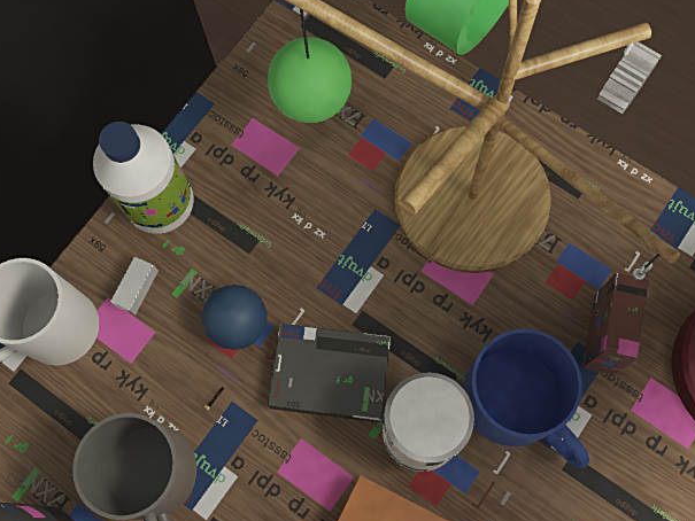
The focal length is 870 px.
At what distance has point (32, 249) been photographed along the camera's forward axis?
1223mm

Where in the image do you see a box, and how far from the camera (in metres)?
(330, 373), 0.750 metres

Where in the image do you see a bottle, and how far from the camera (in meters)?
(143, 177), 0.715 meters

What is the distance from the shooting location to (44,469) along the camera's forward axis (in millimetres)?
756

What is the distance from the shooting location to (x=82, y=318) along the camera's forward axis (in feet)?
2.448

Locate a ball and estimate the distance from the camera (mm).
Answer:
[309,80], 660 mm

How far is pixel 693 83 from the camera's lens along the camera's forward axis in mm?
1748

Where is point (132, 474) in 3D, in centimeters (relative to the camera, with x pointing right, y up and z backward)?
(-18.4, -18.4, -74.9)

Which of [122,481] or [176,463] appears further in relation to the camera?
[122,481]

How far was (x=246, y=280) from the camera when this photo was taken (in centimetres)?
80.0

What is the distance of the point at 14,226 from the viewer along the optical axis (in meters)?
1.149

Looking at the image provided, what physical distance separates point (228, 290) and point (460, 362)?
8.40 inches

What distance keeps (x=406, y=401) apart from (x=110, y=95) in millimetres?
712

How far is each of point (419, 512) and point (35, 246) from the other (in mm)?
755

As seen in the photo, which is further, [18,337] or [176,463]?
[18,337]

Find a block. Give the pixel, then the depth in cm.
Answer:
(134,286), 77.9 cm

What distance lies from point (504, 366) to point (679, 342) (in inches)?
5.93

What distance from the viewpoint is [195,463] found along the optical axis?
2.465ft

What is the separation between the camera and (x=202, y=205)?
82.2 cm

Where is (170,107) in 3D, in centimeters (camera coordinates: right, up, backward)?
(-26.9, 23.3, -132.8)

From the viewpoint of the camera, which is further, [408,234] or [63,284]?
[408,234]
